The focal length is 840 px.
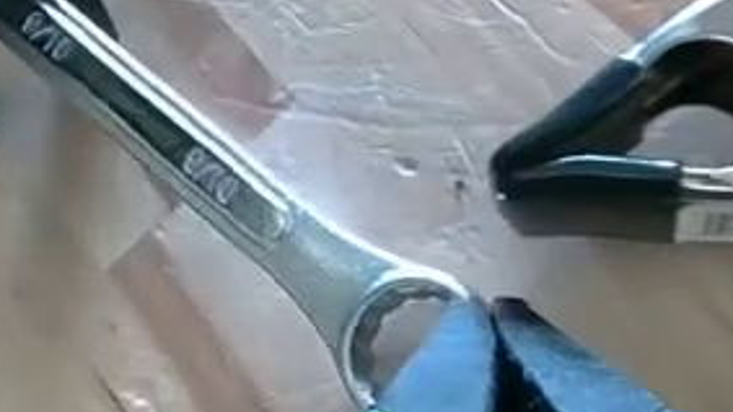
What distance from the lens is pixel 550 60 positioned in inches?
5.09

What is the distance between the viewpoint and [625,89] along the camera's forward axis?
0.330ft

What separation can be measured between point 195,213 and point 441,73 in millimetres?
46

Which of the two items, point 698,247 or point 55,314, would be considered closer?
point 698,247

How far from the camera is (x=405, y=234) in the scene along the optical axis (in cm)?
12.7

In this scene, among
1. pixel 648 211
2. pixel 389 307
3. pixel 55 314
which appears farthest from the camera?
pixel 55 314

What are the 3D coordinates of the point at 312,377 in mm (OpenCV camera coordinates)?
(-8, 25, 125)

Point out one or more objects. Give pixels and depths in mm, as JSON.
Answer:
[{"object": "silver wrench", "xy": [180, 151], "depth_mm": 130}]

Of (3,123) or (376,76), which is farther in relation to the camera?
(3,123)

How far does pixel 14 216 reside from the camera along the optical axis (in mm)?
151

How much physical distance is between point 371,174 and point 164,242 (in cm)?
3.6

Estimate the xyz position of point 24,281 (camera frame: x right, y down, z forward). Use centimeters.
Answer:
(-5.8, 1.3, 14.6)

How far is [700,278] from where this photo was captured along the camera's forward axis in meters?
0.11

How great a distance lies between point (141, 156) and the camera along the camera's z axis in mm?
133

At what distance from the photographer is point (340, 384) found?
123 millimetres

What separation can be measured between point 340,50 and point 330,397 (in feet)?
0.19

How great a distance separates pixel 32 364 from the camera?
14.0 centimetres

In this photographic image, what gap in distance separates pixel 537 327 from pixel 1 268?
9.9 cm
